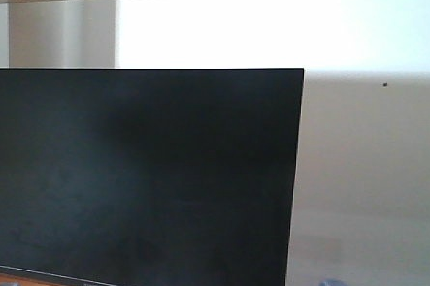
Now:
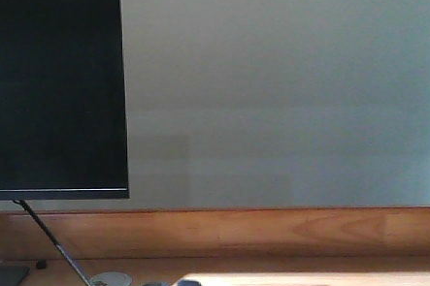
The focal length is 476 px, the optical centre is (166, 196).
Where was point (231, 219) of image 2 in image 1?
out of view
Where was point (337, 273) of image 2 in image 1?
out of view
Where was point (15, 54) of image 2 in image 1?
[195, 178]
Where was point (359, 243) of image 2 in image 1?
out of view
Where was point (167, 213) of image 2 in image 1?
out of view
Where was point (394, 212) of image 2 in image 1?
out of view
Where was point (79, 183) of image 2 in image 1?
out of view
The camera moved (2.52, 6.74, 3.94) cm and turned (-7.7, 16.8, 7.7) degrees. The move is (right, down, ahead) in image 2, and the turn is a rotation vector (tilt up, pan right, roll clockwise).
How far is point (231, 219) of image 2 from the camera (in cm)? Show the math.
In image 1: out of view, so can't triangulate
Depth by eye ≈ 79.1 cm
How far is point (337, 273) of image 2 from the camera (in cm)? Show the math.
In image 1: out of view, so can't triangulate
Depth by eye ≈ 74.5 cm
